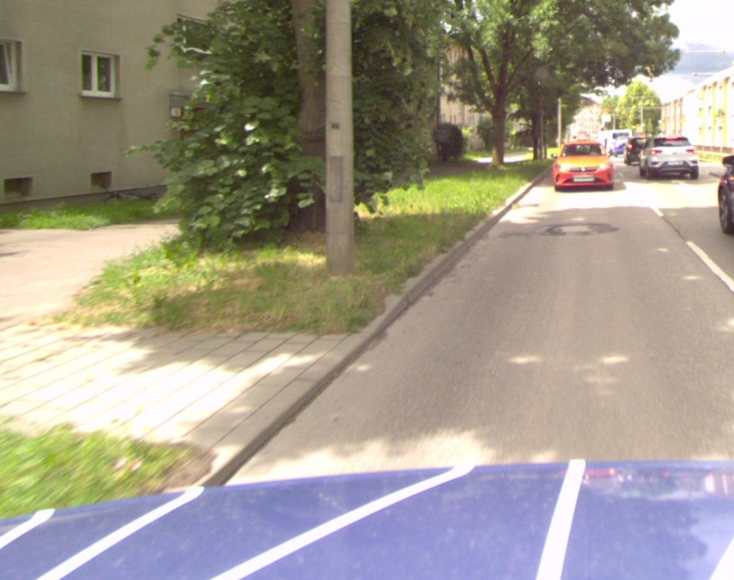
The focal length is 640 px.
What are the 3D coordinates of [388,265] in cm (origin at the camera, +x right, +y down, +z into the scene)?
(29, -27, 776)

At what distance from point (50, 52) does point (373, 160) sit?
946 centimetres

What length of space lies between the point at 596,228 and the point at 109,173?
11.3m

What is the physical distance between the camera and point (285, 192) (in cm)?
807

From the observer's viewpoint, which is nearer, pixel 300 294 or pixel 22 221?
pixel 300 294

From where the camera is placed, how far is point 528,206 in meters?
15.0

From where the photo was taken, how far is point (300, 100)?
8.66 metres

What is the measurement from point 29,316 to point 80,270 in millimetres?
2197

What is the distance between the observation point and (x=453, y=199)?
14510 mm

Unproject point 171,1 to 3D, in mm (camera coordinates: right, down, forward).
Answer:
(-4837, -7374, 17534)

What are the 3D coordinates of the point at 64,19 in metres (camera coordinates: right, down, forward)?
(-6.06, -5.72, 15.14)

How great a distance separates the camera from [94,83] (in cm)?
1621

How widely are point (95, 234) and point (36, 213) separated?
3602mm

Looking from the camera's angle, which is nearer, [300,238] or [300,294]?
[300,294]

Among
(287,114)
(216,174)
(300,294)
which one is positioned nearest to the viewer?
(300,294)

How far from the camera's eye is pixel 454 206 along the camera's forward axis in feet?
43.9

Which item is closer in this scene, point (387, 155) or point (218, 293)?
point (218, 293)

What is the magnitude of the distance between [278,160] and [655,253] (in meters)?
5.19

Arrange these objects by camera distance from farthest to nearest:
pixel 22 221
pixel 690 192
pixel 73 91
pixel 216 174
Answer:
1. pixel 690 192
2. pixel 73 91
3. pixel 22 221
4. pixel 216 174

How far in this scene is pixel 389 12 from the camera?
781 cm

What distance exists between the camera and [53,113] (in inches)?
604

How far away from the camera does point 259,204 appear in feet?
27.1

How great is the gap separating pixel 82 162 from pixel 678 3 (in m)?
17.8
